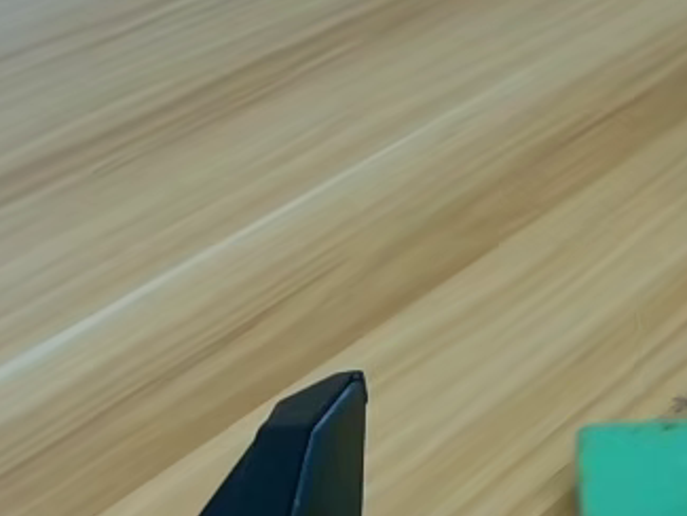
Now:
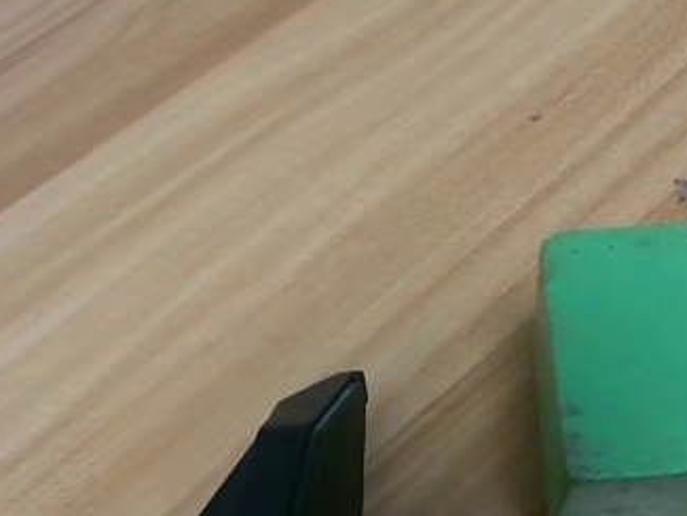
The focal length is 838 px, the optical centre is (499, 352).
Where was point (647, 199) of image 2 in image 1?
[656, 410]
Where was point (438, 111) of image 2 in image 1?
[520, 353]
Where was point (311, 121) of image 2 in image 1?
[439, 360]
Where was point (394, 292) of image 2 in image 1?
[490, 467]
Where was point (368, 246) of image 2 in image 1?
[474, 438]
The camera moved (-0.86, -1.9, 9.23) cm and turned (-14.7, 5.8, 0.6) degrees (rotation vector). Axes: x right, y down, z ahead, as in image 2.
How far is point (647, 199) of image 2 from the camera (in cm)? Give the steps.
Match in image 1: (656, 410)
Lens distortion: small
Corrected for the turn = (656, 410) rotated by (14.7, -5.8, -0.6) degrees = (570, 192)
Disparity in x = 570 − 647 = -77 px
Pixels from centre = 570 − 499 = 71 px
Depth = (focal length × move right − pixels from centre × move ahead) / disparity = (838 × (-0.86) − 71 × 9.23) / (-77) = (-720.68 − 655.33) / (-77) = -1376.01 / (-77) = 17.9 cm
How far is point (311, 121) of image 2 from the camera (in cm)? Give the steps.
Match in image 1: (439, 360)
Lens distortion: small
Corrected for the turn = (439, 360) rotated by (14.7, -5.8, -0.6) degrees = (348, 140)
Disparity in x = 348 − 311 = 37 px
Pixels from centre = 348 − 499 = -151 px
Depth = (focal length × move right − pixels from centre × move ahead) / disparity = (838 × (-0.86) − (-151) × 9.23) / 37 = (-720.68 − (-1393.73)) / 37 = 673.05 / 37 = 18.2 cm
